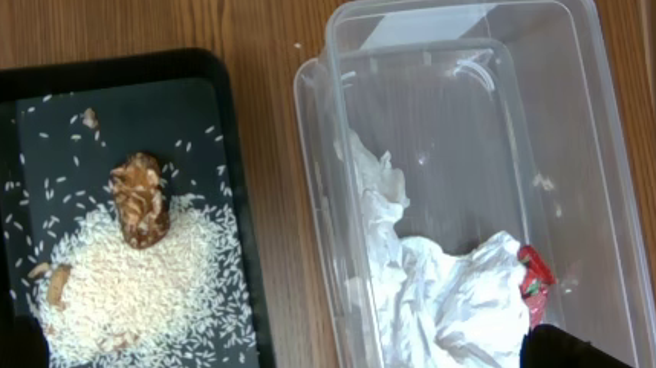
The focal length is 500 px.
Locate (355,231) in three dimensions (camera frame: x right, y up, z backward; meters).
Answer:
(0.017, -0.031, -0.325)

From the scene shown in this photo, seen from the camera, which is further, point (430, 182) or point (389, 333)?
point (430, 182)

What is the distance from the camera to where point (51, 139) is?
1.146 feet

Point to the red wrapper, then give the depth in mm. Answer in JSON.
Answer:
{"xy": [537, 272], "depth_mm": 377}

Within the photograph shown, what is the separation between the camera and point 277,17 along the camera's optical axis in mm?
399

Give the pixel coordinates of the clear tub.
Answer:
(468,93)

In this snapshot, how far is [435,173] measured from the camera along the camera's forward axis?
421 mm

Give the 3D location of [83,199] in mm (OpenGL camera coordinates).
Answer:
(-181, -11, -352)

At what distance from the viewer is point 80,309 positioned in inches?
13.69

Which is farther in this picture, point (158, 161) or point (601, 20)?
point (601, 20)

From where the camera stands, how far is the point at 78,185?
0.35 meters

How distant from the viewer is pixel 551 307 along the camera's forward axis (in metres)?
0.43

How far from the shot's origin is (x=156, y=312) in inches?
14.19

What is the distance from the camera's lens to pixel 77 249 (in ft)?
1.15

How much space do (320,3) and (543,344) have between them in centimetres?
36.5

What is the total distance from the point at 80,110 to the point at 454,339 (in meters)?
0.33

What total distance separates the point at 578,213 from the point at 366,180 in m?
0.17

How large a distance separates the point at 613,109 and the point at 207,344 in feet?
1.09

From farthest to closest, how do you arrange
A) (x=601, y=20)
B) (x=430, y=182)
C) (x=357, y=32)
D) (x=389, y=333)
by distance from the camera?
(x=601, y=20), (x=430, y=182), (x=389, y=333), (x=357, y=32)
